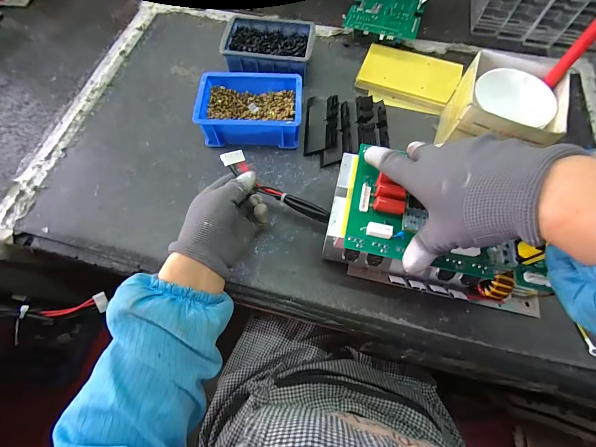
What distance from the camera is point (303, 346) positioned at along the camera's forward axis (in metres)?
0.457

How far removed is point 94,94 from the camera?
0.486 meters

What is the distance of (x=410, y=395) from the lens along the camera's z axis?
43.1 centimetres

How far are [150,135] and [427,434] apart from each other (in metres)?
0.553

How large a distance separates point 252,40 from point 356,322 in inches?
18.88

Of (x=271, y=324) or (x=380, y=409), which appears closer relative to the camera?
(x=380, y=409)

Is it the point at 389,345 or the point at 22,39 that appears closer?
the point at 389,345

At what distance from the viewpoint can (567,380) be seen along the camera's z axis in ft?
1.055

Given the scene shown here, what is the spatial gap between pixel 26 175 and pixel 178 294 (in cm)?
35.5

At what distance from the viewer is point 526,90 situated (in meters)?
0.371

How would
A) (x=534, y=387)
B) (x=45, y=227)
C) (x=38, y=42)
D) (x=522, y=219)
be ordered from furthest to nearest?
(x=38, y=42) → (x=45, y=227) → (x=534, y=387) → (x=522, y=219)

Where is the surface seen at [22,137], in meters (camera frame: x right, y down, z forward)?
(-0.440, -0.137, 0.452)

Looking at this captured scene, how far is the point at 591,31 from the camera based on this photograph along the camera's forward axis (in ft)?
1.025

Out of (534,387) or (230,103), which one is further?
(230,103)

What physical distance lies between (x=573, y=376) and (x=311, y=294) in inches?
11.89

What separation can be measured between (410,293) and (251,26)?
510mm

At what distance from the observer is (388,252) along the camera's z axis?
0.269 m

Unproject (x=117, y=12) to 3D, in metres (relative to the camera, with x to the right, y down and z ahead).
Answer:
(-0.377, -0.441, 0.591)

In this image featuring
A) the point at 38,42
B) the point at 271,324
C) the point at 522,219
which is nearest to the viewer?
the point at 522,219

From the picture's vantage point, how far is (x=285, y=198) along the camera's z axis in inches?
13.96

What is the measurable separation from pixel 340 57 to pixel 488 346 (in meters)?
0.516

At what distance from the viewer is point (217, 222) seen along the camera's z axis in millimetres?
282

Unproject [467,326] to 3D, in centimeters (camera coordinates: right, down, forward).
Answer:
(20.1, 12.2, 33.8)
